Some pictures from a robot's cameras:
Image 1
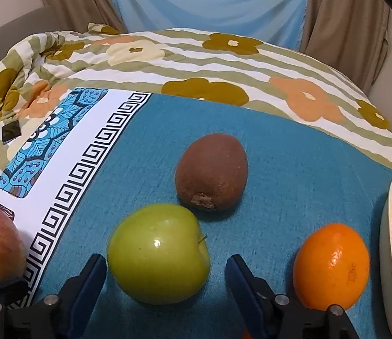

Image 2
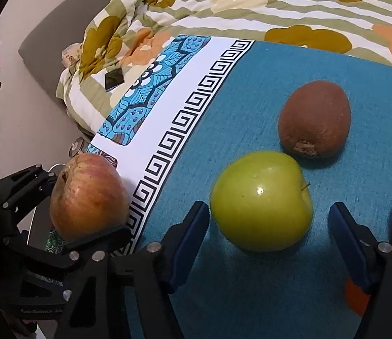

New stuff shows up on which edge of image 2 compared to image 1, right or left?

Left

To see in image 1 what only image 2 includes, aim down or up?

Down

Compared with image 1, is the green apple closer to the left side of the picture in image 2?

No

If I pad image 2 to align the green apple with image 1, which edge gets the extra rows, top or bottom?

Top

